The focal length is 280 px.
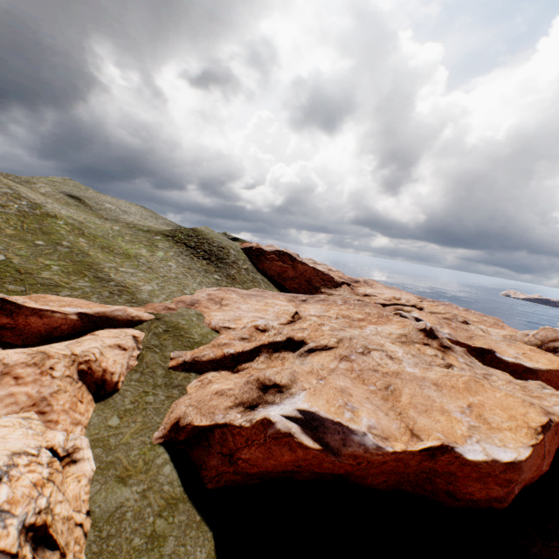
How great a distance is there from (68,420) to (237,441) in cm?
997

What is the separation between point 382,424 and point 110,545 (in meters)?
16.0

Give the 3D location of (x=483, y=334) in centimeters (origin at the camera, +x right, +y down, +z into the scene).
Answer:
(3840, 1044, 5262)

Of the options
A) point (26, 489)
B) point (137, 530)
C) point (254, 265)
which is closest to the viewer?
point (26, 489)

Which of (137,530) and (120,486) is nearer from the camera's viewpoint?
(137,530)

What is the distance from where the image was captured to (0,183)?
4303cm

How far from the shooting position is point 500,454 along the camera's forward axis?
17422 mm

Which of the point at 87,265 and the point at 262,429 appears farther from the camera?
the point at 87,265

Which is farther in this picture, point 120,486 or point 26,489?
point 120,486

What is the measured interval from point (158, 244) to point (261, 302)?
2435cm

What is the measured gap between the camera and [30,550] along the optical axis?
31.2 ft

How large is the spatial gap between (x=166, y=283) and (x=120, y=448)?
2417cm

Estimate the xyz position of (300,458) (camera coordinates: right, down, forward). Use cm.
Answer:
(125, 1039, 1627)

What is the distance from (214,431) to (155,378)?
7727 millimetres

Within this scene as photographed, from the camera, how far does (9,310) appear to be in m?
20.7

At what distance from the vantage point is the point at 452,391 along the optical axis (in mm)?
23562

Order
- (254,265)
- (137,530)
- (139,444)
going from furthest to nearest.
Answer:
(254,265)
(139,444)
(137,530)

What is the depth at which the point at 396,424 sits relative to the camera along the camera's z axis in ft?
63.7

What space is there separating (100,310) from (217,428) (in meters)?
15.6

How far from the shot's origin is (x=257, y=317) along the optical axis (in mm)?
34875

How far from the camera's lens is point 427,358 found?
102 ft

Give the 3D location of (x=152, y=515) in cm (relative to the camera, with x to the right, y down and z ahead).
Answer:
(-654, 1216, 1439)

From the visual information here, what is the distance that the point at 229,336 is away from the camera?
2888 cm
